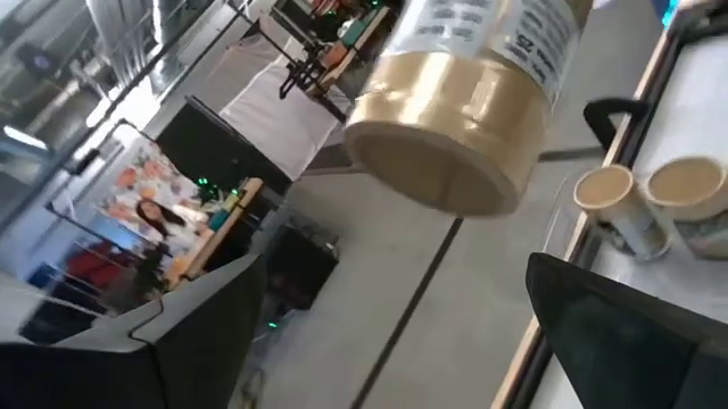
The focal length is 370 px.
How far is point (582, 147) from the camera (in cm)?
184.3
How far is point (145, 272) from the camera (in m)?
3.916
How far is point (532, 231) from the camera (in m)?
1.755
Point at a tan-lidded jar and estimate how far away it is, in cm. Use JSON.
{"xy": [610, 199], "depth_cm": 37.6}
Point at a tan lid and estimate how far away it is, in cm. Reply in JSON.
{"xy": [686, 185], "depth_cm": 32.9}
